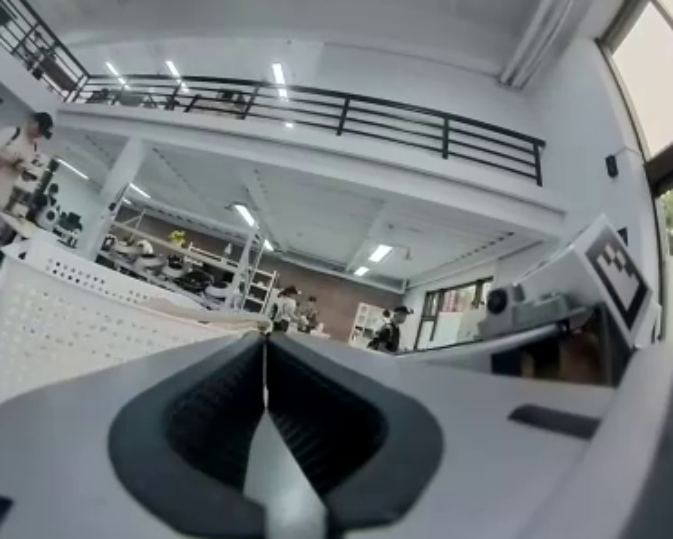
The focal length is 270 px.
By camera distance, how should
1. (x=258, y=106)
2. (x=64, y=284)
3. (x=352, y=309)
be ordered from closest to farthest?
(x=64, y=284) → (x=258, y=106) → (x=352, y=309)

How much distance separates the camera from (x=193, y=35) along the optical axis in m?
3.161

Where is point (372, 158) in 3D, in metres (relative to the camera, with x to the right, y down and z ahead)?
(0.431, -1.164, 2.853)

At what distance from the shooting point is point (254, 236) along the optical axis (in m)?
2.957

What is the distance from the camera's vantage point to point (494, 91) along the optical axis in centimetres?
357.3

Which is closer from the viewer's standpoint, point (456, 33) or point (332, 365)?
point (332, 365)

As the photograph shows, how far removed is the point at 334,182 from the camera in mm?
3020

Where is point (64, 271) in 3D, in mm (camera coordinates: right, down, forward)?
(-492, 35, 356)

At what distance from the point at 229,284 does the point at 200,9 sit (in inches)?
193.49

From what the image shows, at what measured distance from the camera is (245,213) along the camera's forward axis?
4.721 metres

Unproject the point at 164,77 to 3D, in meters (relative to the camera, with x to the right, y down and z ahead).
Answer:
(-2.686, -3.084, 3.098)

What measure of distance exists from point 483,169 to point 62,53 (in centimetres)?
712.2

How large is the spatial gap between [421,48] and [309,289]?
5499 millimetres

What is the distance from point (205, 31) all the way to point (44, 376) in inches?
213.86

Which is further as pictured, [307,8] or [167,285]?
[307,8]

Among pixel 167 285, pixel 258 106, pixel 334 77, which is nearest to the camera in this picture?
pixel 167 285

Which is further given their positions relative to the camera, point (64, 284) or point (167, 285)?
point (167, 285)

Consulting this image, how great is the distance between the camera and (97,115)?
8.764ft

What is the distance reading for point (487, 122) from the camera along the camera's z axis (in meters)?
3.550

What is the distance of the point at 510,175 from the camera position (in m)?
3.219

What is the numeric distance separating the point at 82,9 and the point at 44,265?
7383 millimetres

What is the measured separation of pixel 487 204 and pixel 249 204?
377.0cm

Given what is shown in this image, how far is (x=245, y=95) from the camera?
10.456ft
